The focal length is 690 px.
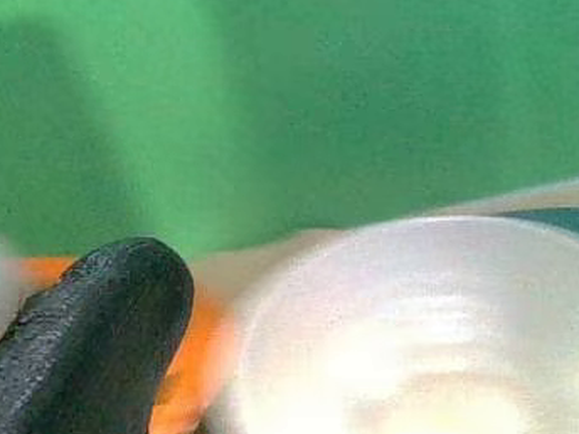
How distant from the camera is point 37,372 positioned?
0.216 feet

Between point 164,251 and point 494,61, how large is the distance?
342 millimetres

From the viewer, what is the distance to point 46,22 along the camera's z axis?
1.281 feet

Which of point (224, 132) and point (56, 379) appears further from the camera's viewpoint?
point (224, 132)

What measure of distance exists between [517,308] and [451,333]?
0.099ft

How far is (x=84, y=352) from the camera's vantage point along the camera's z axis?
7.0cm

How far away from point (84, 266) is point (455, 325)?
222mm

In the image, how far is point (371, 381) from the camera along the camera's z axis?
0.915ft

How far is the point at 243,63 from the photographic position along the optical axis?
1.306ft

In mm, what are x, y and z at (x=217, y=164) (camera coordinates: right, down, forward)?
(-43, -33, 428)

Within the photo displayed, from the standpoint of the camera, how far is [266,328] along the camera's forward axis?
0.856 ft

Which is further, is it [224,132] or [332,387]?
[224,132]

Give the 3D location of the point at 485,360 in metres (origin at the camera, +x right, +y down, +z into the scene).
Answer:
(0.079, 0.058, 0.272)

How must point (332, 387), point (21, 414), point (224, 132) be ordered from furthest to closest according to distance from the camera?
point (224, 132)
point (332, 387)
point (21, 414)

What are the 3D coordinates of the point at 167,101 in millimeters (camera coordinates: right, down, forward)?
(-71, -68, 410)

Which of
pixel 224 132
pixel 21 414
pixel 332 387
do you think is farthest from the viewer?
pixel 224 132

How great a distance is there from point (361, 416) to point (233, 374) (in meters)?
0.062

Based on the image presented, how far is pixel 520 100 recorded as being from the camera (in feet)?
1.334

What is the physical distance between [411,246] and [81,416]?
232 millimetres

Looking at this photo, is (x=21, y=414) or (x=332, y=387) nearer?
(x=21, y=414)

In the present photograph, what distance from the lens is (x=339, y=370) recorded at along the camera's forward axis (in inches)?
10.91

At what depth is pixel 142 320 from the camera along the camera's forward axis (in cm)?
8.5

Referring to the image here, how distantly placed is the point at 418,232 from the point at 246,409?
0.350 ft
